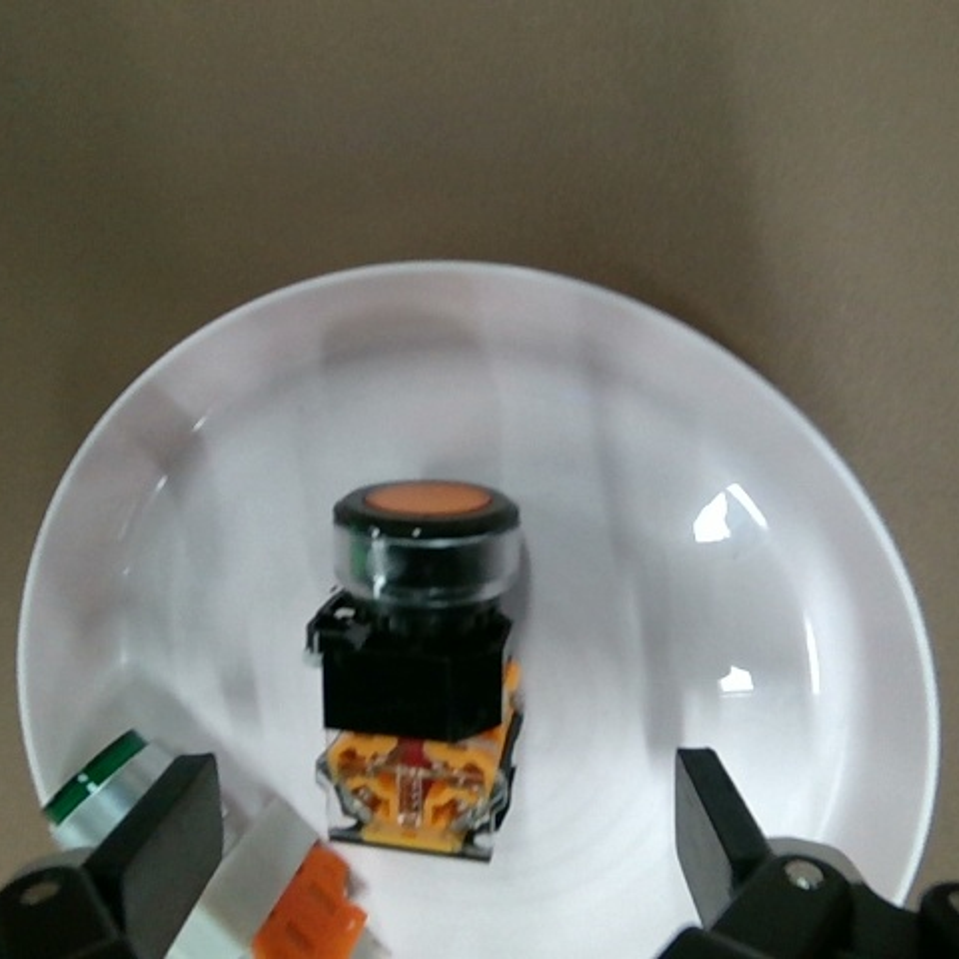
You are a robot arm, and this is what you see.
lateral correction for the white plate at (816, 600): Right.
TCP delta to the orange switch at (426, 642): 0.2 cm to the left, 3.4 cm up, 2.3 cm back.
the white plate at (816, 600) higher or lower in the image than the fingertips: Higher.
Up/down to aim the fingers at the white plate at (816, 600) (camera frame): Up.
